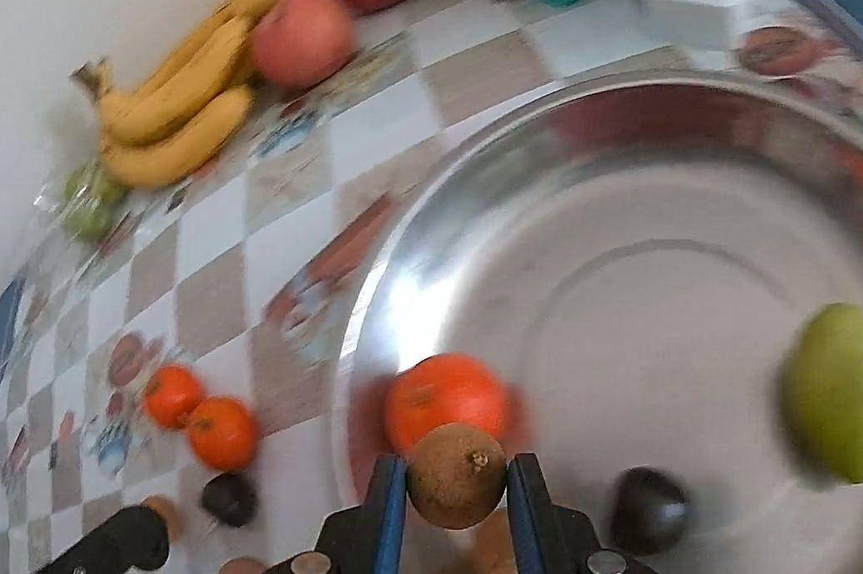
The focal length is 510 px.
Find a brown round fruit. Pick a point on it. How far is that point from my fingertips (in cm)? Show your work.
Where the fingertips would meet: pixel (454, 478), depth ≈ 12.9 cm
Brown round fruit: pixel (454, 483), depth ≈ 11.4 cm
Ahead = object depth − fingertip depth = 11.4 − 12.9 = -1.5 cm
Right of the fingertips ≈ 0.0 cm
Down from the fingertips ≈ -0.3 cm
Total distance = √(ahead² + right² + down²) = √((-1.5)² + 0.0² + (-0.3)²) = 1.5 cm
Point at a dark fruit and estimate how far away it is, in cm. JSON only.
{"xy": [649, 510], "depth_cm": 13.3}
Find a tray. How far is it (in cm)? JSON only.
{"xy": [660, 141], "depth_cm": 18.2}
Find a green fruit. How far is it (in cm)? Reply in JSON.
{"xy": [844, 401], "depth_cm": 10.9}
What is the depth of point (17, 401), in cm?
38.8
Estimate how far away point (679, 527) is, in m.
0.131
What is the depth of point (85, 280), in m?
0.384
